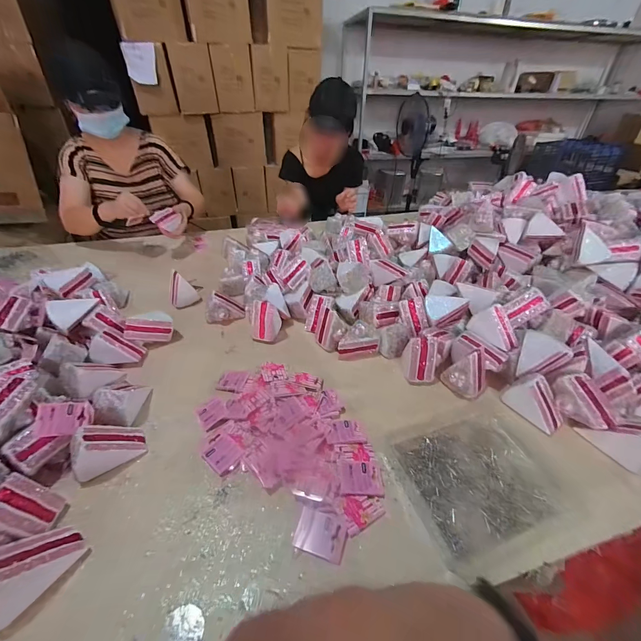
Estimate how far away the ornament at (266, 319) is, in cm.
67.1
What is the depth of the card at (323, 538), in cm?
39.5
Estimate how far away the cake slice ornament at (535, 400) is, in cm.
52.9
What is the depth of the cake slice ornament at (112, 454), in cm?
45.5
